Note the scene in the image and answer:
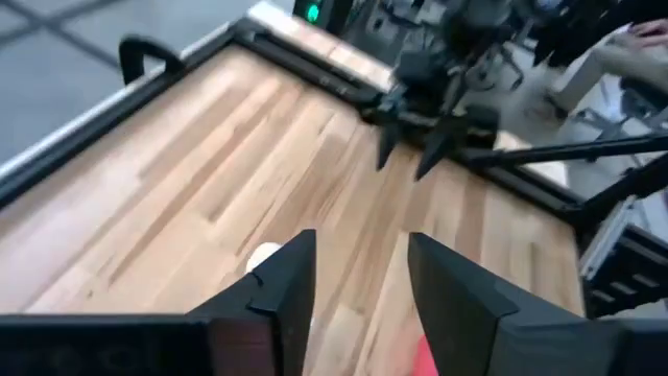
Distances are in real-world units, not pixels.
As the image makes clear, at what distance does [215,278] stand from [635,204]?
0.656 m

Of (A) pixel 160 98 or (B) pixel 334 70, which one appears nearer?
(A) pixel 160 98

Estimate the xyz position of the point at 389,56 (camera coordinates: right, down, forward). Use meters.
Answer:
(0.359, -0.904, 2.269)

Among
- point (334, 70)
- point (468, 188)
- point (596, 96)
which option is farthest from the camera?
point (596, 96)

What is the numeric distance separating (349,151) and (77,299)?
15.78 inches

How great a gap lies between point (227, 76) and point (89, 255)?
1.156ft

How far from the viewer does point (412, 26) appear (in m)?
2.564

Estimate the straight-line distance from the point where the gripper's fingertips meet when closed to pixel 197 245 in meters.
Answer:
0.336

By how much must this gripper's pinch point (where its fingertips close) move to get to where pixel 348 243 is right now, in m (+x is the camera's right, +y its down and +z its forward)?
(0.006, 0.052, 0.351)

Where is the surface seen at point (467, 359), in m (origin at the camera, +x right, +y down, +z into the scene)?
(0.027, 0.035, 0.069)

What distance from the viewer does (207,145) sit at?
1.578 feet

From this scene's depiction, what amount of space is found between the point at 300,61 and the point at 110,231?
43.8 centimetres

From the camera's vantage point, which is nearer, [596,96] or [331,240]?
[331,240]

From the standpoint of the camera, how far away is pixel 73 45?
1661 millimetres

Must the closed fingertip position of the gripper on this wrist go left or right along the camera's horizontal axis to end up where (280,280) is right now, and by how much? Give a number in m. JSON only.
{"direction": "left", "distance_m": 0.022}

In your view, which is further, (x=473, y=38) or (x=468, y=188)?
(x=468, y=188)

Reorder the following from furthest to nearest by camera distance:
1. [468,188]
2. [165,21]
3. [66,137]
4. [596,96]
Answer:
[596,96], [165,21], [468,188], [66,137]

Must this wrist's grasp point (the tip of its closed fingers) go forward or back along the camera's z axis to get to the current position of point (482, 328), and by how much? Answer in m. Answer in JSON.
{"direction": "back", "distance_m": 0.046}

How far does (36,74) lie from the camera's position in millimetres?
1499

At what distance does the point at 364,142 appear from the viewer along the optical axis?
1.937 ft

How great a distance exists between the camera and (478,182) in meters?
0.624

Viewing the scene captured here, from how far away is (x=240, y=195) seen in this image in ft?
1.482

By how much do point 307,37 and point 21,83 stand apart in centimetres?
150.6

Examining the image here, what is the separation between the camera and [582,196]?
0.659 meters

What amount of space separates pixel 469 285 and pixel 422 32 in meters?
2.808

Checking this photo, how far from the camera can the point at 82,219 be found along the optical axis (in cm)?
37.1

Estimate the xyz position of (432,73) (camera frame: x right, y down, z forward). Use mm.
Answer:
(108, -132, 379)
